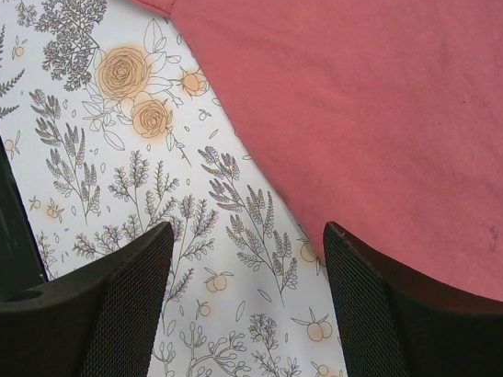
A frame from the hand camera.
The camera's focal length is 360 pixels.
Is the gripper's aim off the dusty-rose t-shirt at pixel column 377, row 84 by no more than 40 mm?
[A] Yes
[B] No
B
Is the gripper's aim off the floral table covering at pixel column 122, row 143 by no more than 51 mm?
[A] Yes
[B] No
B
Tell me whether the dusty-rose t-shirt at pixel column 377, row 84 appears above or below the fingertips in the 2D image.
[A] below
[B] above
B
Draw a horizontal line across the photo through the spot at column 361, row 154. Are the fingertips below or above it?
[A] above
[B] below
B
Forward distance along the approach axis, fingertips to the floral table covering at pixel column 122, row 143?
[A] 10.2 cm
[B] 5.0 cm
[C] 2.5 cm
A
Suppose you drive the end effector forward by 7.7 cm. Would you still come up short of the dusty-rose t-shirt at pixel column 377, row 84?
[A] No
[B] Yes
B
